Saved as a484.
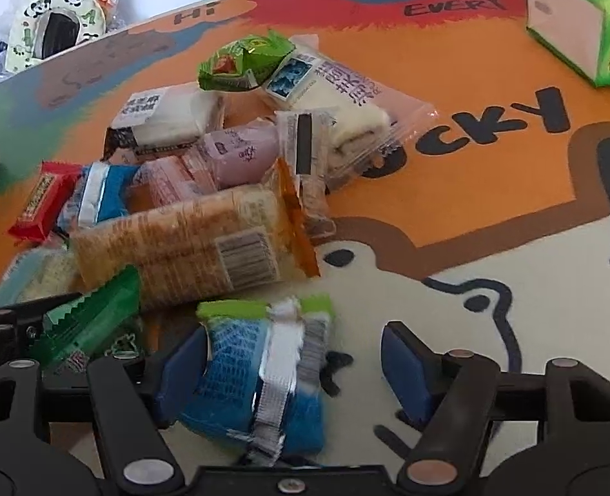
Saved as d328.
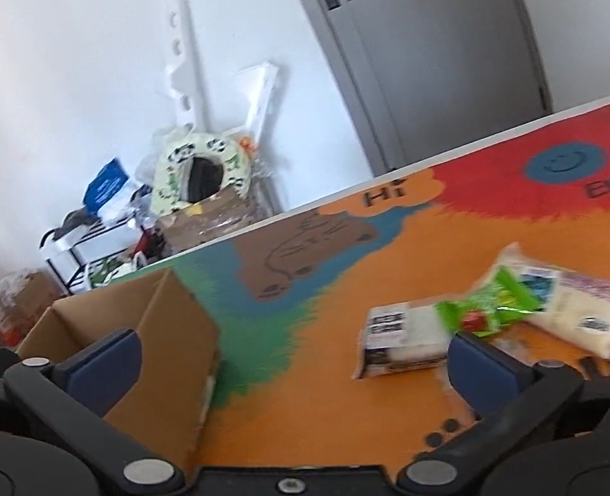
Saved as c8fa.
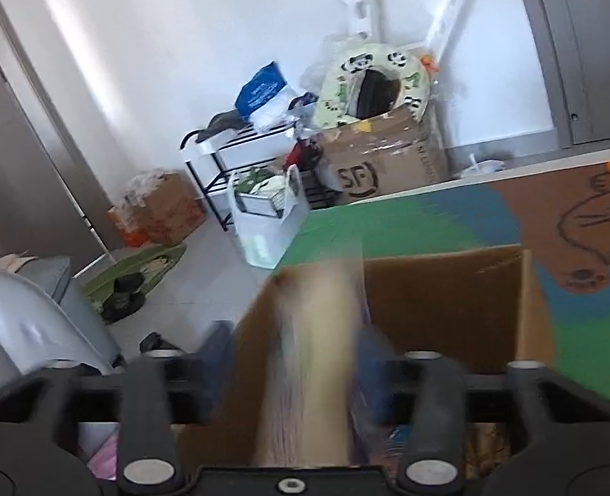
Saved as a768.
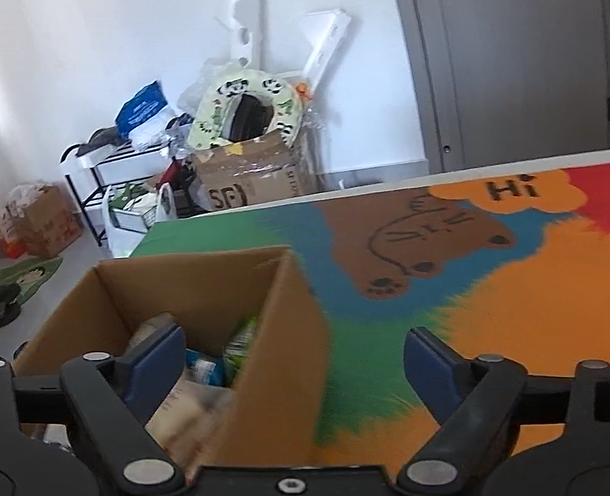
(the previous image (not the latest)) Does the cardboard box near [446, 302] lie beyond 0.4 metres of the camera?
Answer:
no
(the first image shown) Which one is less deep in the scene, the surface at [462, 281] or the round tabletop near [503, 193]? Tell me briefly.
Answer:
the surface at [462, 281]
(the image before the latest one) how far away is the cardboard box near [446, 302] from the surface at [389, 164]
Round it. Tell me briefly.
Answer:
Close to 1.50 metres.
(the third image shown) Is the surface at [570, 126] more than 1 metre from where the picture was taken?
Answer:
yes
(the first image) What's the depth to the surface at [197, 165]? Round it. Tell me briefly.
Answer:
I'd estimate 0.24 metres.
